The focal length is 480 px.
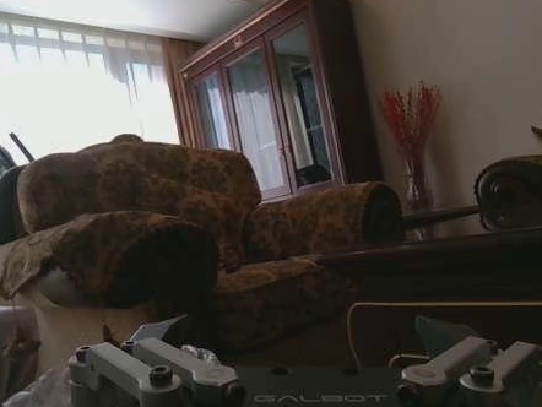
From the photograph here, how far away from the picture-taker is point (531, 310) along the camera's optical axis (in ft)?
2.102

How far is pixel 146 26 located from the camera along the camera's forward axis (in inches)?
148.82

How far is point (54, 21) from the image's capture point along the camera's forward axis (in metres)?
3.519

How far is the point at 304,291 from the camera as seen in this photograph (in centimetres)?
131.1

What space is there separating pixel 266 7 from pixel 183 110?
1234 millimetres

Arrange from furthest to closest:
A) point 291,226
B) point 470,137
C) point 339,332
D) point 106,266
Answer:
1. point 470,137
2. point 291,226
3. point 339,332
4. point 106,266

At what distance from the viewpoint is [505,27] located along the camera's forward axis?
2.526 m

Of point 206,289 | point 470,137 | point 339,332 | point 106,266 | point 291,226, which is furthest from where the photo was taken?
point 470,137

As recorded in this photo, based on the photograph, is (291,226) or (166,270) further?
(291,226)

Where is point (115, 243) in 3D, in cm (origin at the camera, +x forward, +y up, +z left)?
(100.5, -8.4, 32.4)

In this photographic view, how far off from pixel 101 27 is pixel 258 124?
4.832ft

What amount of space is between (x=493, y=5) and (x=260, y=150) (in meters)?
1.739

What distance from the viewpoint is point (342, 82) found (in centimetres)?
305.0

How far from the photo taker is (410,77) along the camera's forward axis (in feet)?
9.735

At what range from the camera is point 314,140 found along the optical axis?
313.6 centimetres

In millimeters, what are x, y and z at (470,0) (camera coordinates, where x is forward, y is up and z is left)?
(2652, 1128, -1106)

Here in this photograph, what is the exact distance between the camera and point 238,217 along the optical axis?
190.8 centimetres

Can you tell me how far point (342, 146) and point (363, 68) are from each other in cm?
63.4

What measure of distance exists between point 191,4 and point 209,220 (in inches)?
92.73

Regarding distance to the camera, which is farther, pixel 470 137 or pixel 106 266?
pixel 470 137

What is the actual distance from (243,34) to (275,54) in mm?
333

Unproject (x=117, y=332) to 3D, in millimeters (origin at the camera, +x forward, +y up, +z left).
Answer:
(1059, -287, 341)
